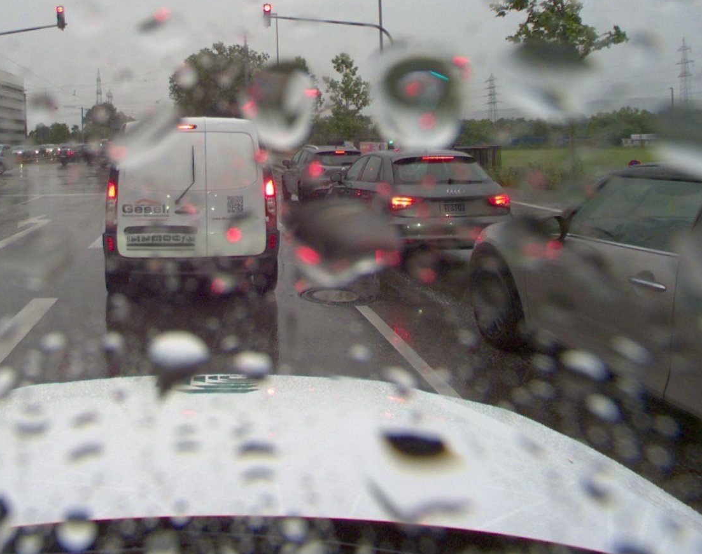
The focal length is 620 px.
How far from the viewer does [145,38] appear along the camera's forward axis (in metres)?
5.27

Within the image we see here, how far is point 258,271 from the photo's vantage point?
600cm

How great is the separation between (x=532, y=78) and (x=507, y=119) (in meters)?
4.91

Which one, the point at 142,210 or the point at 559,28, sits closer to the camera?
the point at 142,210

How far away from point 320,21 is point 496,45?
6261 millimetres

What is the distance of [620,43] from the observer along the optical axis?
638 inches

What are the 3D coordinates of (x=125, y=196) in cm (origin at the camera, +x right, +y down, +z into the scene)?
(-210, -69, 554)

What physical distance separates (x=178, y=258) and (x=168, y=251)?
0.12m

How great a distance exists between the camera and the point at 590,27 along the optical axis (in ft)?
54.5

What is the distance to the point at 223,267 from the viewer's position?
5.89m

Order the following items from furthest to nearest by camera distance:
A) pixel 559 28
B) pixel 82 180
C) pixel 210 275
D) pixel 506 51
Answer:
pixel 506 51 → pixel 559 28 → pixel 210 275 → pixel 82 180

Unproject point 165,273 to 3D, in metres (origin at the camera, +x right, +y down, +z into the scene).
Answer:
(-1.72, 0.01, 5.67)

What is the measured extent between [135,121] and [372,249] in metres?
3.65

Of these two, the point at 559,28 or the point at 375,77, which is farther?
the point at 375,77

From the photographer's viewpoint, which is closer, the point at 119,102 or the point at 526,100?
the point at 119,102

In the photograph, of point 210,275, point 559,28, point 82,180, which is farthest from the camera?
point 559,28

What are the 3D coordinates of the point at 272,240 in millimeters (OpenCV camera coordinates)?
(-754, -316, 5976)

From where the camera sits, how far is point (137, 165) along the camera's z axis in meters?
5.52

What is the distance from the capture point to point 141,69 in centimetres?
540

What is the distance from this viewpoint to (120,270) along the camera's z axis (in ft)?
18.4

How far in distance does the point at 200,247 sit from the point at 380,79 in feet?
61.5

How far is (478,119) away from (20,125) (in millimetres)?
20262

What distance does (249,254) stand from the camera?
5.86 meters
